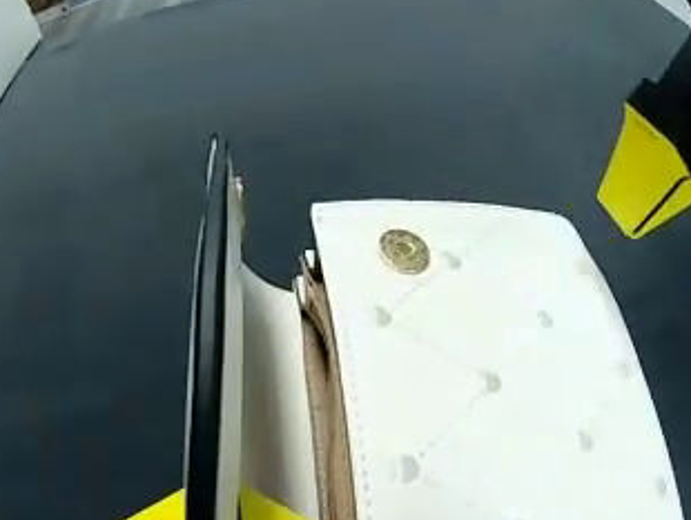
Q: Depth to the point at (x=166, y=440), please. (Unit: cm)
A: 20.2 centimetres.
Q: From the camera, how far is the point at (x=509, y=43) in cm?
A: 44.0 centimetres.
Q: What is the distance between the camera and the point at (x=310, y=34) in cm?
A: 46.2 centimetres.
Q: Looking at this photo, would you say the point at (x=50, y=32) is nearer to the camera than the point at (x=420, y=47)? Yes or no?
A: No.
